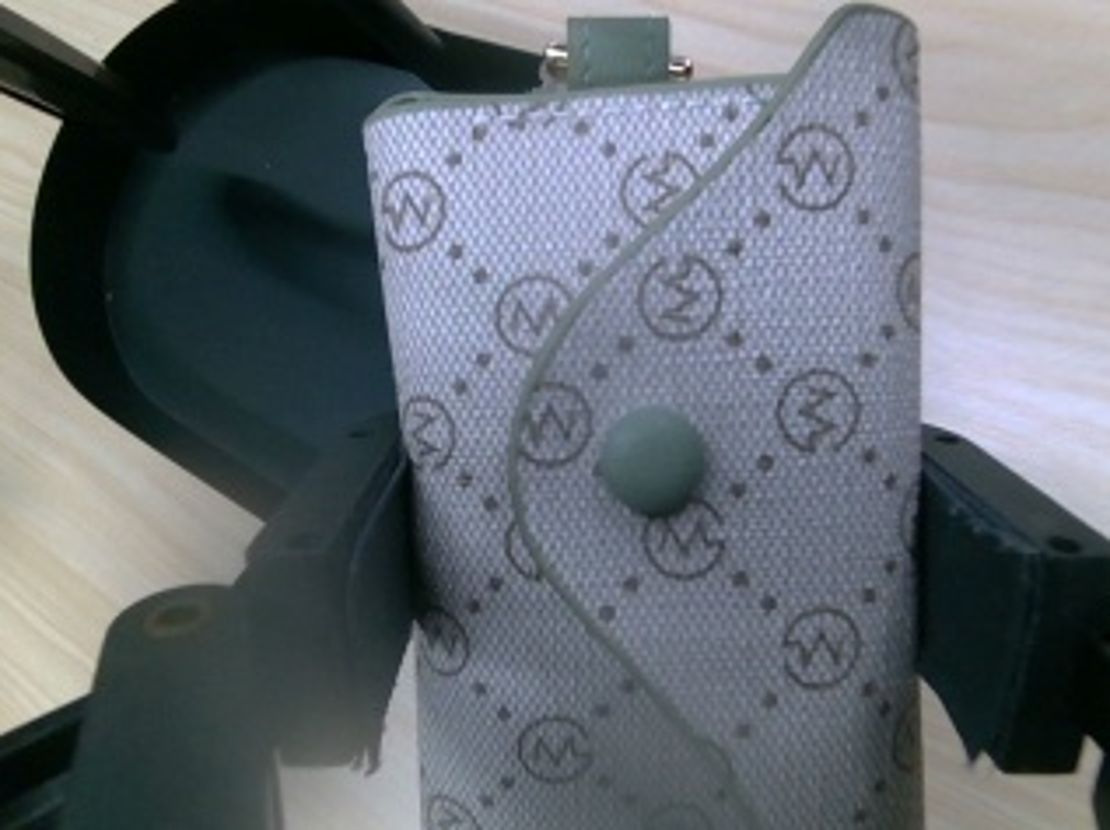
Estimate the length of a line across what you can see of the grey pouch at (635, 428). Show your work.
Actual span ≈ 5.3 cm
Opposite edges: (404, 435), (915, 421)
Apparent span = √((915 - 404)² + (435 - 421)²) = 511 px
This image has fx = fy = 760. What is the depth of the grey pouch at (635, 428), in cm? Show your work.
Depth = focal length × actual span / apparent span = 760 × 5.3 / 511 = 7.9 cm
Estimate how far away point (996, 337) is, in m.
0.19
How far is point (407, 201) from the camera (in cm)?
7.7
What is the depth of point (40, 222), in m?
0.28
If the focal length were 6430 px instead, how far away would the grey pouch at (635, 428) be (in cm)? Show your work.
Depth = focal length × actual span / apparent span = 6430 × 5.3 / 511 = 66.7 cm
